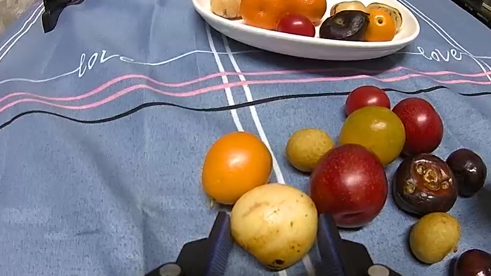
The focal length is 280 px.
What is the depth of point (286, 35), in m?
0.197
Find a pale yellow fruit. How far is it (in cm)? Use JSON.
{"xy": [274, 221], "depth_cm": 11.0}
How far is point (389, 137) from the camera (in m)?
0.148
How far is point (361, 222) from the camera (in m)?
0.129
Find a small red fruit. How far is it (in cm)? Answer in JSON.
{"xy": [292, 23], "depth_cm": 22.2}
